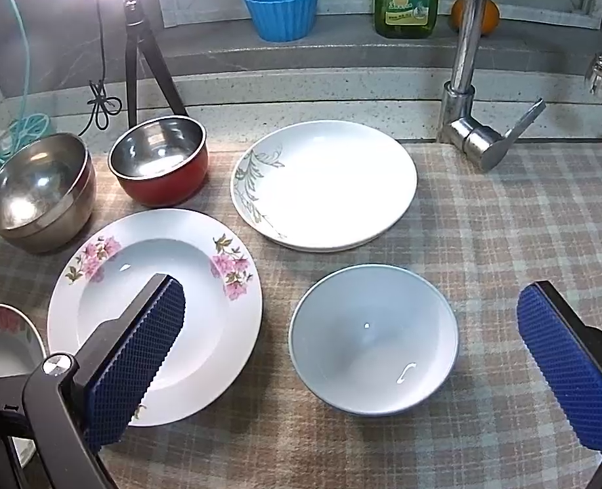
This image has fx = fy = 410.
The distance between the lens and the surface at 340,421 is 11.0 inches.
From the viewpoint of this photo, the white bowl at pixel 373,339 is 11.7 inches away.
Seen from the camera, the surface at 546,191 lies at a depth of 14.9 inches.
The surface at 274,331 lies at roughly 12.9 inches from the camera.
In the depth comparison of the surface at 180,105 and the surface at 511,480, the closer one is the surface at 511,480.
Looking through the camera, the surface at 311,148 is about 17.4 inches away.
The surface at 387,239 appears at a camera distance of 14.6 inches.
